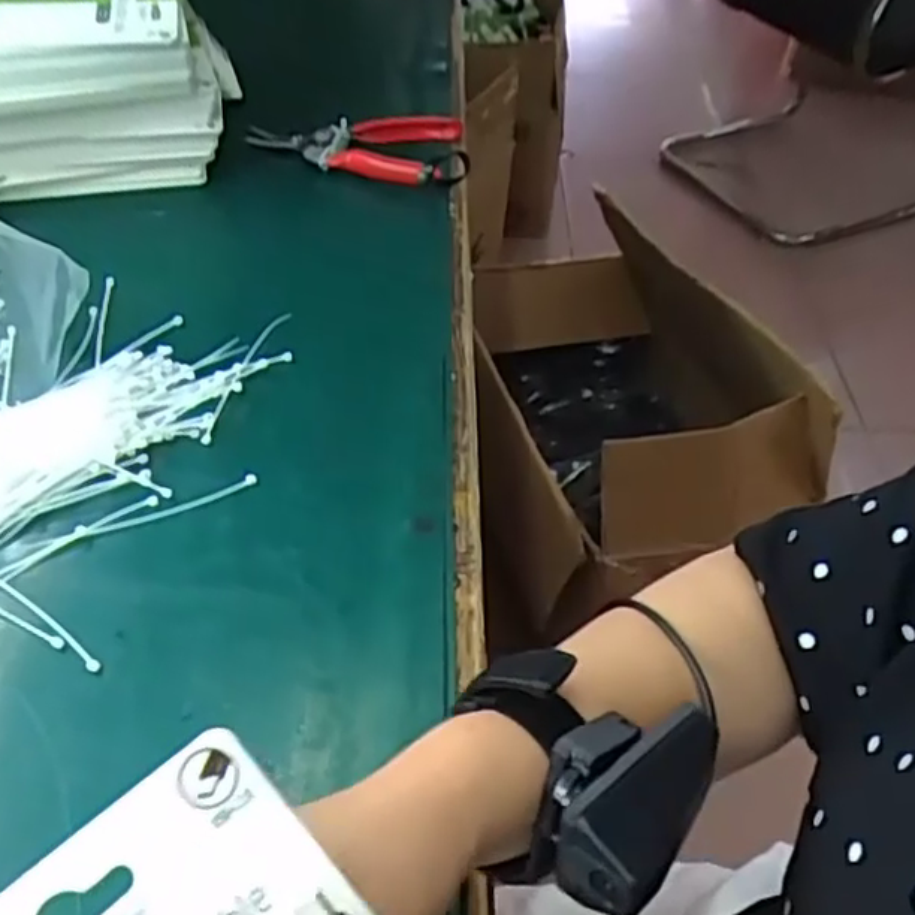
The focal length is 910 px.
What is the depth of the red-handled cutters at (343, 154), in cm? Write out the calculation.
Endpoints: (246, 142), (460, 142)
True size ≈ 15.9 cm
Size in the image = 460 − 246 = 214 px
Distance = focal length × true size ÷ size in the image = 910 × 15.9 ÷ 214 = 67.6 cm
